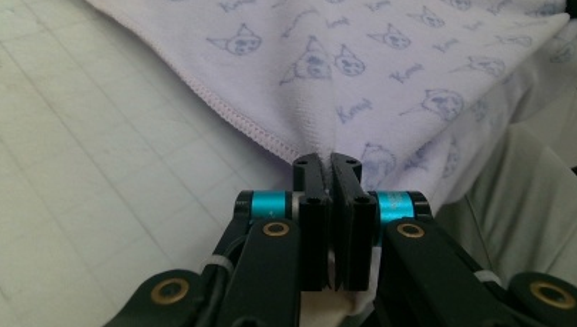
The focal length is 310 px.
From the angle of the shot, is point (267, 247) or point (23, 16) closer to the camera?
point (267, 247)

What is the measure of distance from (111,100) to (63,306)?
86mm

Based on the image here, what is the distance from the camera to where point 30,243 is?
0.102m

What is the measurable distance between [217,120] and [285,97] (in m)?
0.035

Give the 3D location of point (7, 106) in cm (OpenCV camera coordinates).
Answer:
(-11.4, -2.3, 12.8)

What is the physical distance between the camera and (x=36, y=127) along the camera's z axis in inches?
4.92

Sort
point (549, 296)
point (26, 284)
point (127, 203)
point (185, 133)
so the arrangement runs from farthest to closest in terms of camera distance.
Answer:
1. point (185, 133)
2. point (127, 203)
3. point (26, 284)
4. point (549, 296)

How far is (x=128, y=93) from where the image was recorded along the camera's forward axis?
5.66 inches

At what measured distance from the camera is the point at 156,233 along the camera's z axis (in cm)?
11.2

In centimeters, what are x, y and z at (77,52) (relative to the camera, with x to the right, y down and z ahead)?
(-10.2, -5.4, 15.1)

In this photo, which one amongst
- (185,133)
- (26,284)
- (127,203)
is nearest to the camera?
(26,284)

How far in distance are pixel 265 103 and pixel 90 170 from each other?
0.073 metres

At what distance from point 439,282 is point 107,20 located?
0.195m

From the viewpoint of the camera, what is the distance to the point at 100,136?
0.422 feet

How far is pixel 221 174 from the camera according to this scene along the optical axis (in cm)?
13.0

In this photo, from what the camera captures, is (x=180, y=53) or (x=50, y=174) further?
(x=180, y=53)

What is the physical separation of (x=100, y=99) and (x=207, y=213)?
7.4cm

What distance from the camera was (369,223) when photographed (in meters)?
0.075

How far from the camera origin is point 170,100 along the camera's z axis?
146mm

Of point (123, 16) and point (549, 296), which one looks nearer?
point (549, 296)

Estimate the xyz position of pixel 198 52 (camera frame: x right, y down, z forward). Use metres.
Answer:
(-0.043, -0.053, 0.148)

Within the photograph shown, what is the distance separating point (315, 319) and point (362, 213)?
4.4 centimetres

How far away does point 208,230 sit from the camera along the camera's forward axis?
0.381ft
